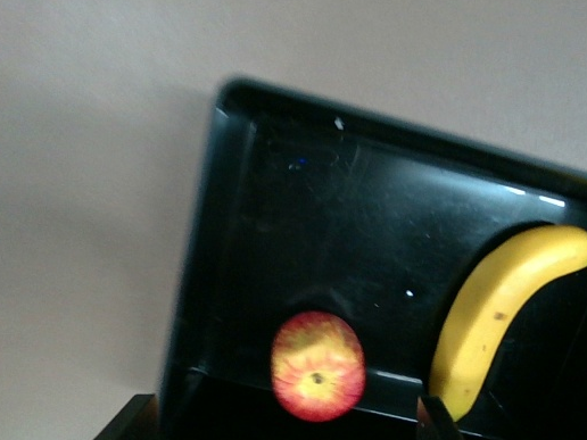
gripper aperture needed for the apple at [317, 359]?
~6.5 cm
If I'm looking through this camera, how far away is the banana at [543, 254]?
~31.2 cm
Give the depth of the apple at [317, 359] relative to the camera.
~29.8 cm
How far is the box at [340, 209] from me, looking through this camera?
~34.1 cm
